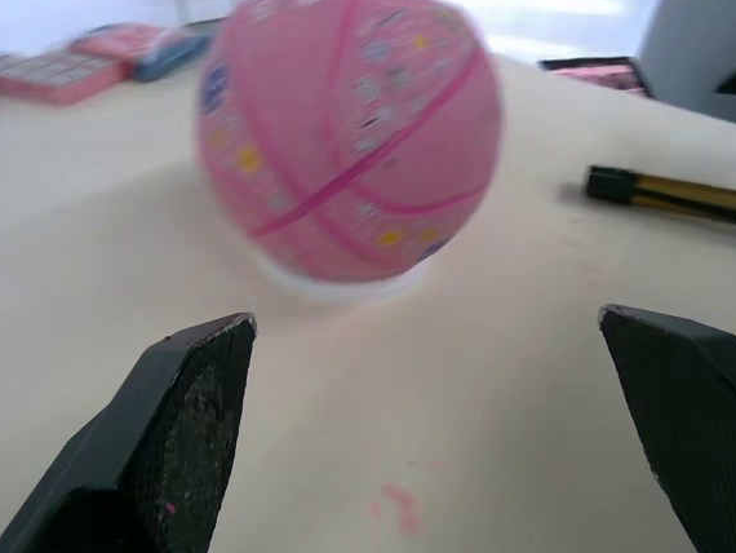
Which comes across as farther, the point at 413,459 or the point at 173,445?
the point at 413,459

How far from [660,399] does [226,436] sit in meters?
0.07

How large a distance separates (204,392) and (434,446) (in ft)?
0.54

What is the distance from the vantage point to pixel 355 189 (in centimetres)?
21.6

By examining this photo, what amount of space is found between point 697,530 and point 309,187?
17.7 centimetres

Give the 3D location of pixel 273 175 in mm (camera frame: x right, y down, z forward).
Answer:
(-40, -43, 214)

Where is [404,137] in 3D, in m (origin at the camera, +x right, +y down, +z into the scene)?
(0.016, -0.059, 0.215)

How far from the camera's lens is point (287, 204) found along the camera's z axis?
22.0 cm

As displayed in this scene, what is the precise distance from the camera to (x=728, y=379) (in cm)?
6.6

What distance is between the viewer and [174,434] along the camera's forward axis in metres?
0.07

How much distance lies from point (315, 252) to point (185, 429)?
0.17 metres

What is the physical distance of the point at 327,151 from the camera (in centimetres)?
21.2

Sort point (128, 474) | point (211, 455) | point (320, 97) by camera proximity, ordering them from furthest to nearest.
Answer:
1. point (320, 97)
2. point (211, 455)
3. point (128, 474)

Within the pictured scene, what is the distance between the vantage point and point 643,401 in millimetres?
87

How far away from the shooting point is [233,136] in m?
0.21

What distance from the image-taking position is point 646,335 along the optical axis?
8.6cm

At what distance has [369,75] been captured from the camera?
209mm

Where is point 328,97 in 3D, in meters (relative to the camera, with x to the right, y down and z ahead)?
(-0.016, -0.073, 0.206)

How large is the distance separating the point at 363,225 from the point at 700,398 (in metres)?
0.17

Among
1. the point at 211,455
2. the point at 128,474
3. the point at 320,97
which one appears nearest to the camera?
the point at 128,474

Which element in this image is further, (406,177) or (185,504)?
(406,177)

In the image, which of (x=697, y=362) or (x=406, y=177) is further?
(x=406, y=177)
